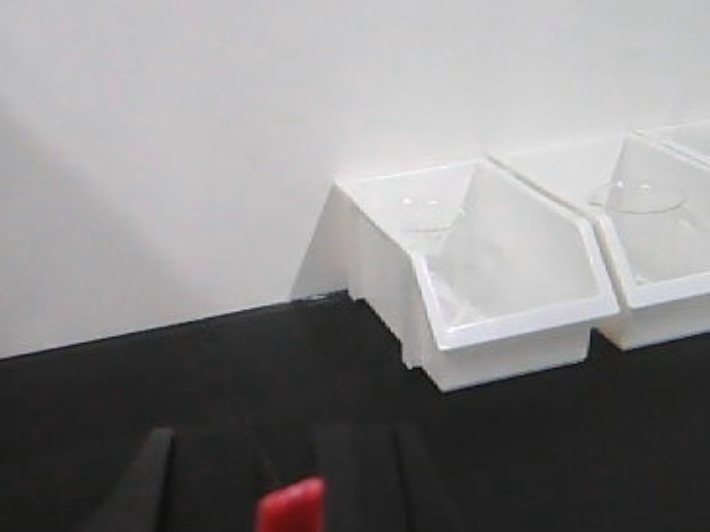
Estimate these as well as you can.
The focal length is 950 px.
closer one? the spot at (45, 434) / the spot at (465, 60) the spot at (45, 434)
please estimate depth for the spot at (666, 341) 82.1cm
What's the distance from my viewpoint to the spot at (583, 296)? 76.7cm
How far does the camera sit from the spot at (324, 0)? 81.7cm
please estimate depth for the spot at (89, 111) 78.2cm
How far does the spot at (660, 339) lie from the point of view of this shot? 81.9cm
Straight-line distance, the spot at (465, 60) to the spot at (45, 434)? 49.4cm
